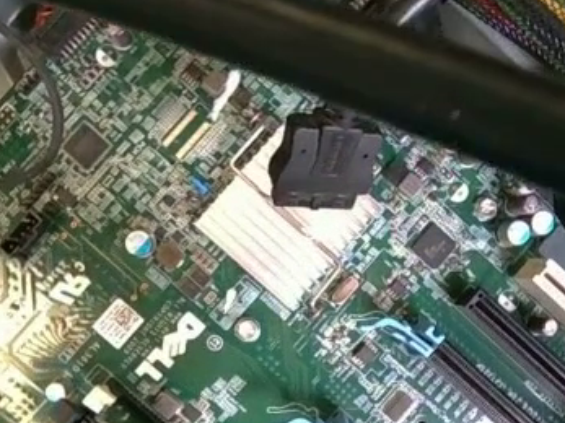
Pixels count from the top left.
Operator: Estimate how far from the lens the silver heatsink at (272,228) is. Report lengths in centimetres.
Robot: ~20.5 cm
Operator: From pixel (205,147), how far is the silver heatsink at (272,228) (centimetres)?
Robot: ~3.5 cm
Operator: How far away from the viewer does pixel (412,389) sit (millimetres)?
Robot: ~213 mm
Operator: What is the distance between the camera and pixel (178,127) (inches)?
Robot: ~8.3 in
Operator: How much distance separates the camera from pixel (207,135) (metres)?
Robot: ~0.212 m
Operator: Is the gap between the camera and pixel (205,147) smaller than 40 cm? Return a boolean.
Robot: true
